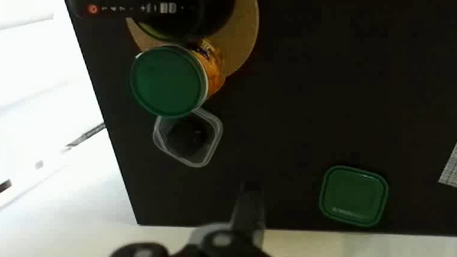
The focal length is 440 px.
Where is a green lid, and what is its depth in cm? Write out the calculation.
Location: (355, 188)
Edge pixels: (322, 188), (384, 204)
Size in pixels = √((384 - 322)² + (204 - 188)²) = 64 px
Real size ≈ 9.1 cm
Depth = focal length × real size / size in pixels = 440 × 9.1 / 64 = 62.6 cm
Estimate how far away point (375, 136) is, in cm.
58.2
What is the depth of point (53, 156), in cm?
109.7
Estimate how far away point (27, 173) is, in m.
1.02
